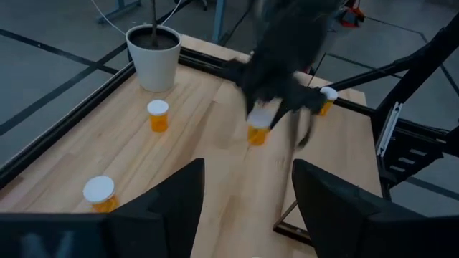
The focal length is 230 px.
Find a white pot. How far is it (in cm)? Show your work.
Location: (155, 61)
Endpoints: (132, 58), (178, 58)
Span in the image = 178 − 132 = 46 px
Actual span ≈ 11.2 cm
Distance = focal length × actual span / span in the image = 230 × 11.2 / 46 = 56.0 cm
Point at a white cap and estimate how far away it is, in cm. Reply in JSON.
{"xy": [99, 187], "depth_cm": 37.5}
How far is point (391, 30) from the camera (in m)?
3.97
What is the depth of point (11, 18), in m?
2.33
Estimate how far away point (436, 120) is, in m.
2.33
